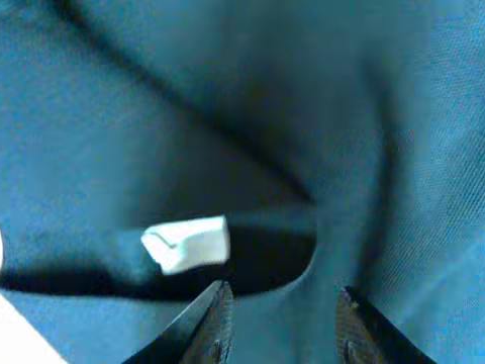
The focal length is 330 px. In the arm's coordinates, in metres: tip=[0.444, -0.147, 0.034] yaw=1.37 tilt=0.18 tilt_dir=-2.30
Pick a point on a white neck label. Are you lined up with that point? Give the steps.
White neck label: at (186, 244)
Where the gripper would land: (297, 238)
Offset right in the image ≈ -0.043 m
Offset up in the image ≈ -0.004 m
Image right, in the arm's axes = (cos(yaw), sin(yaw)) = (cos(1.37), sin(1.37)) = (0.199, 0.980)
Image up, in the arm's axes = (-sin(yaw), cos(yaw)) = (-0.980, 0.199)
Move = offset right × image right + offset up × image up = -0.043 × (0.199, 0.980) + (-0.004) × (-0.980, 0.199) = (-0.005, -0.043) m
New position = tip + move = (0.444, -0.147) + (-0.005, -0.043) = (0.439, -0.190) m
Distance to move = √((-0.005)² + (-0.043)²) = 0.043 m
Lined up (within 0.02 m)? 0.043 ≥ 0.02, so no
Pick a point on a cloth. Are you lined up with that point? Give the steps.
Cloth: at (437, 152)
Where the gripper would land: (297, 238)
Offset right in the image ≈ 0.045 m
Offset up in the image ≈ 0.037 m
Image right, in the arm's axes = (cos(yaw), sin(yaw)) = (cos(1.37), sin(1.37)) = (0.199, 0.980)
Image up, in the arm's axes = (-sin(yaw), cos(yaw)) = (-0.980, 0.199)
Move = offset right × image right + offset up × image up = 0.045 × (0.199, 0.980) + 0.037 × (-0.980, 0.199) = (-0.027, 0.051) m
New position = tip + move = (0.444, -0.147) + (-0.027, 0.051) = (0.417, -0.096) m
Distance to move = √((-0.027)² + 0.051²) = 0.058 m
Lined up (within 0.02 m)? 0.058 ≥ 0.02, so no
